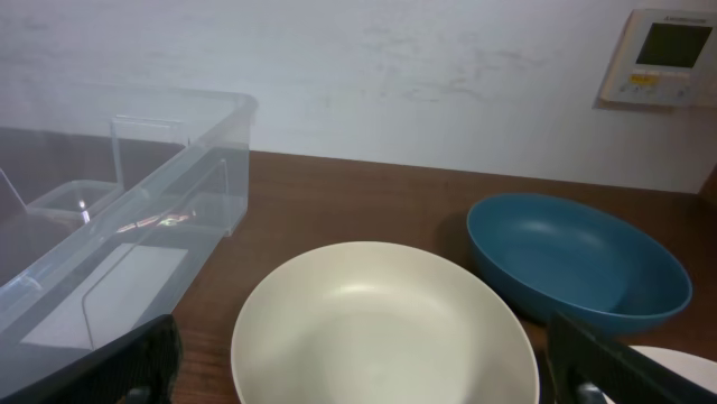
**Question:** which is nearer, the spot at pixel (x=440, y=154) or the spot at pixel (x=499, y=214)
**Answer:** the spot at pixel (x=499, y=214)

**Question:** What is the distance between the camera and the spot at pixel (x=714, y=109)?
**Answer:** around 532 mm

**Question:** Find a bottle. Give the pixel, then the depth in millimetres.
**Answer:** bottle not visible

**Question:** Say the depth of the cream bowl seen at (x=385, y=330).
**Answer:** around 309 mm

